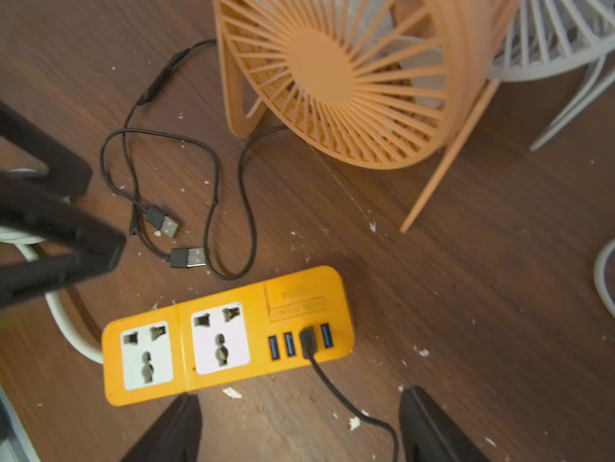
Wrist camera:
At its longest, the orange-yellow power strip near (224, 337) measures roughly 15.8 centimetres.
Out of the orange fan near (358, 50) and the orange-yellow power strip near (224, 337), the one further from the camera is the orange-yellow power strip.
